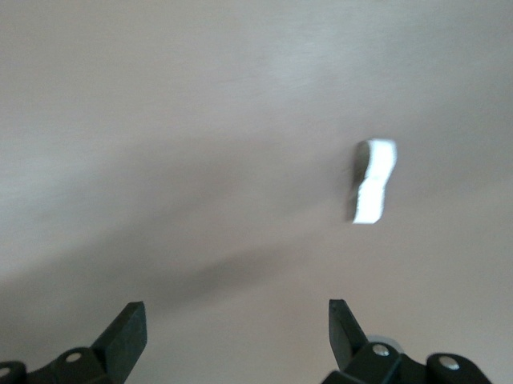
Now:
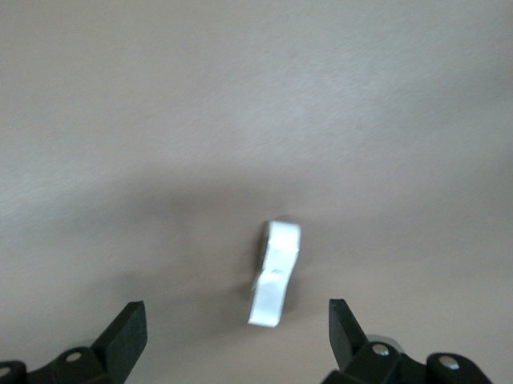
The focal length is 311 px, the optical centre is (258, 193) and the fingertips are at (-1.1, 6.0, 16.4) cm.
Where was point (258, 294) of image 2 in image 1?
[359, 199]
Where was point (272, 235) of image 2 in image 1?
[372, 148]
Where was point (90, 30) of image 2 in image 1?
out of view
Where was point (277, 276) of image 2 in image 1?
[376, 182]
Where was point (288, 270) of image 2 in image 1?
[387, 175]
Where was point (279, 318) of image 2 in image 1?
[380, 214]
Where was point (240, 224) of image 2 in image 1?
[339, 146]
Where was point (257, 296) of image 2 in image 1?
[359, 201]
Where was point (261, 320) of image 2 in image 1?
[363, 220]
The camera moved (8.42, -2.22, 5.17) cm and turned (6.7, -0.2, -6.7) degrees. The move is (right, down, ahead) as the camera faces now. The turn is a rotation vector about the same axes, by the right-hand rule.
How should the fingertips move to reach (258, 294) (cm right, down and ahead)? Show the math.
Same point in image 1: (359, 199)
Lens distortion: small
Corrected for the turn = (359, 199) rotated by (-6.7, 0.2, 6.7) degrees = (358, 248)
Parallax in x = 358 - 258 = 100 px
Pixels from centre = 358 - 258 = 100 px
Depth = (focal length · move right - pixels from centre · move ahead) / parallax = (311 · 8.42 - 100 · 5.17) / 100 = (2618.62 - 517) / 100 = 2101.62 / 100 = 21.0 cm
Right of the camera = (x - centre x) · depth / focal length = (258 - 258) · 21.0 / 311 = 0.0 cm
Down from the camera = (y - centre y) · depth / focal length = (294 - 193) · 21.0 / 311 = 6.8 cm
From the fingertips = (right, down, depth) - fingertips = (0.0, 6.8, 21.0) - (-1.1, 6.0, 16.4) = (1.1, 0.8, 4.6) cm
Between the fingers? no
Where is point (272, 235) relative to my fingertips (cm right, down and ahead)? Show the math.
Same point in image 1: (372, 148)
Lens distortion: small
Corrected for the turn = (372, 148) rotated by (-6.7, 0.2, 6.7) degrees = (375, 198)
Parallax in x = 375 - 272 = 103 px
Pixels from centre = 375 - 258 = 117 px
Depth = (focal length · move right - pixels from centre · move ahead) / parallax = (311 · 8.42 - 117 · 5.17) / 103 = (2618.62 - 604.89) / 103 = 2013.73 / 103 = 19.6 cm
Right of the camera = (x - centre x) · depth / focal length = (272 - 258) · 19.6 / 311 = 0.9 cm
Down from the camera = (y - centre y) · depth / focal length = (235 - 193) · 19.6 / 311 = 2.6 cm
From the fingertips = (right, down, depth) - fingertips = (0.9, 2.6, 19.6) - (-1.1, 6.0, 16.4) = (2.0, -3.4, 3.2) cm
Between the fingers? no
